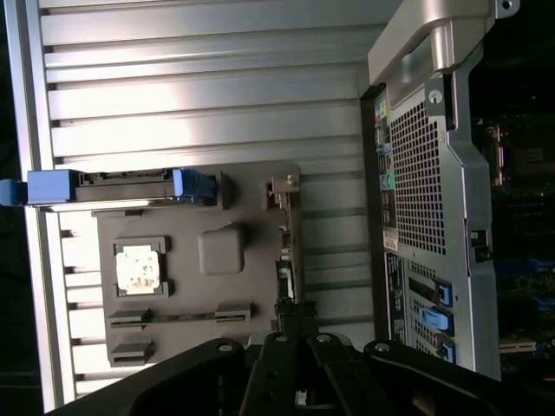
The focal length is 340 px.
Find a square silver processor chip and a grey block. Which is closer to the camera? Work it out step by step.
Square silver processor chip: at (137, 263), depth ≈ 34.9 cm
Grey block: at (220, 246), depth ≈ 22.6 cm
Comparison: 22.6 < 34.9
Closer: grey block
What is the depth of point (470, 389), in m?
0.080
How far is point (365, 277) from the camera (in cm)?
37.1
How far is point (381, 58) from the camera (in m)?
0.281
